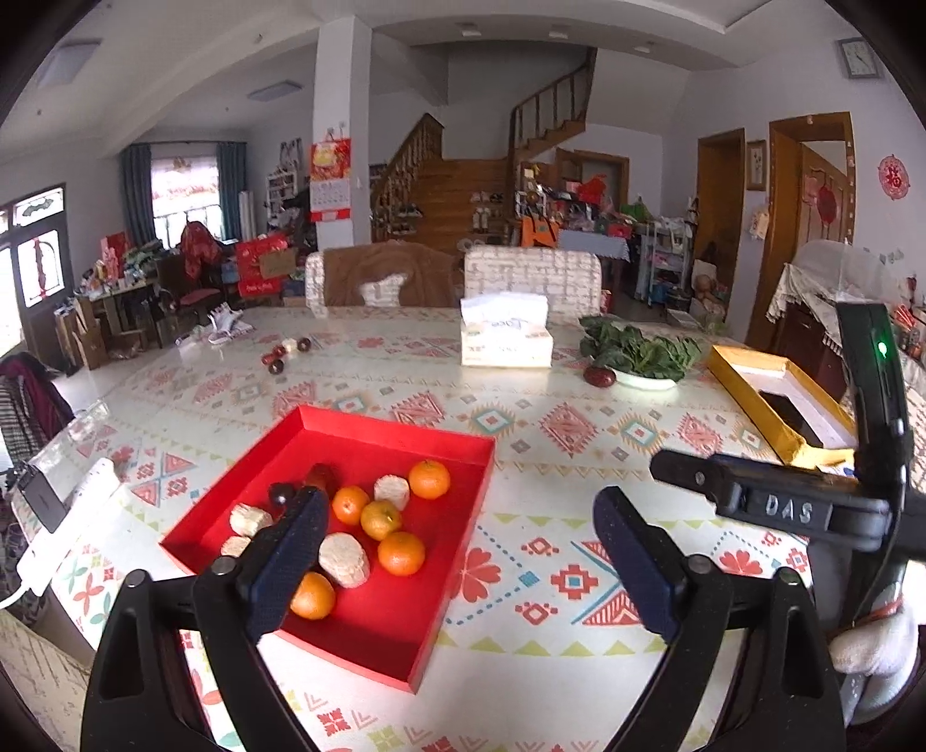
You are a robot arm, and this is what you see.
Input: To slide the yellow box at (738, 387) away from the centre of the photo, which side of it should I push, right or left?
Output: Left.
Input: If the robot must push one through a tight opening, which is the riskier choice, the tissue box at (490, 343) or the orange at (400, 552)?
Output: The tissue box.
